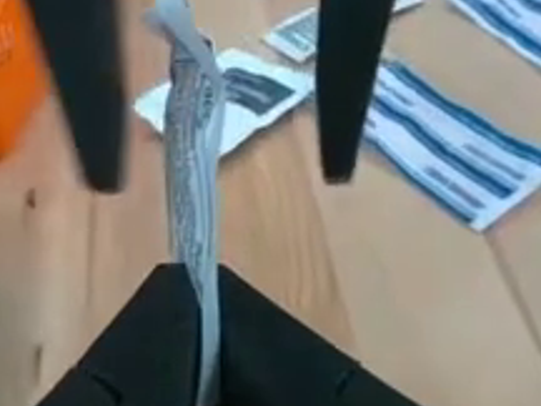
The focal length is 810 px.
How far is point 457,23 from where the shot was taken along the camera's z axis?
0.331m

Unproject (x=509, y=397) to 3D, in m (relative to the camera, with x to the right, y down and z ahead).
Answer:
(0.057, 0.048, 0.216)

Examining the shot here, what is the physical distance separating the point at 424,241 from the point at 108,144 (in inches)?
5.89

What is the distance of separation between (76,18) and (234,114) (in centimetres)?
19.1

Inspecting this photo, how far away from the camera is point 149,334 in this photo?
0.082m

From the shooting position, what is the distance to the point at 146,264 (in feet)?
0.879

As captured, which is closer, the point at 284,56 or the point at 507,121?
the point at 507,121

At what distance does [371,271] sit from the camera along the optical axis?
0.251 metres

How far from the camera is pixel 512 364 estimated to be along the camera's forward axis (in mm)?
223

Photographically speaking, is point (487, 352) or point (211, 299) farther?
point (487, 352)

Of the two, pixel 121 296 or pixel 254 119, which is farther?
pixel 254 119

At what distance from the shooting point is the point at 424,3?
0.346m

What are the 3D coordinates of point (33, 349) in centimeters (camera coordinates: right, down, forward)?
(-7.4, 4.6, 24.8)

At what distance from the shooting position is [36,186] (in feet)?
1.001

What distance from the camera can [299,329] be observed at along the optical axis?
0.284 feet

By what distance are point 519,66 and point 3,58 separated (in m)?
0.193
